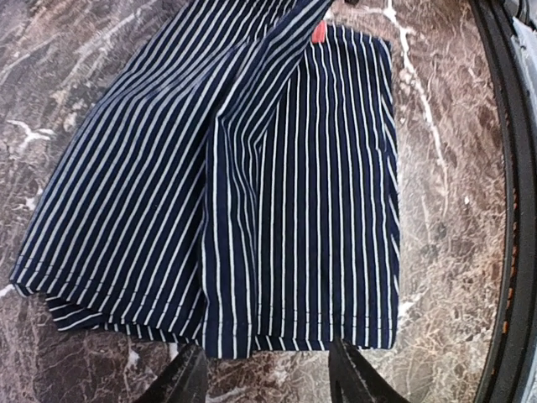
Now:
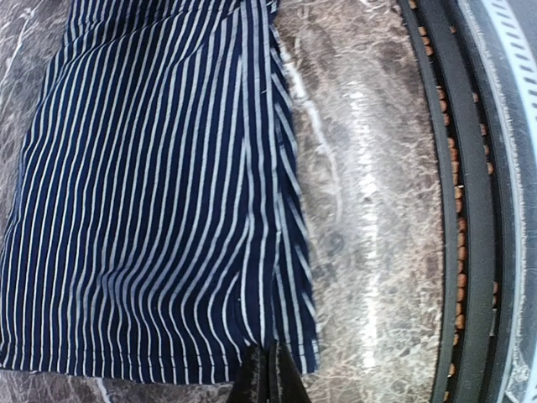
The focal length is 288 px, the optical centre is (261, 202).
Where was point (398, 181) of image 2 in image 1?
[482, 202]
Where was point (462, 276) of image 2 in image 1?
[510, 289]
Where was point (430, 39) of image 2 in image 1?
[508, 114]
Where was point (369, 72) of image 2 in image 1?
[471, 122]
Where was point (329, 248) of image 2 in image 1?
[436, 233]
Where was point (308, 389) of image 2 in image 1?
[396, 356]
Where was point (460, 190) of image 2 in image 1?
[516, 224]
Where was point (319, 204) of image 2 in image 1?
[433, 199]
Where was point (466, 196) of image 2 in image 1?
[519, 229]
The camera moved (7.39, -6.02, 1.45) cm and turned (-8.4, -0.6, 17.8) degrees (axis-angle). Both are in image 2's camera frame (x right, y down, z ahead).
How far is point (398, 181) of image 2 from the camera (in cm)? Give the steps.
In image 1: (482, 202)
Lens distortion: too large to triangulate
Depth ≈ 14.0 cm
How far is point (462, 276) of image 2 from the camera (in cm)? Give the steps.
In image 1: (510, 289)
Lens distortion: too large to triangulate
Depth ≈ 13.4 cm
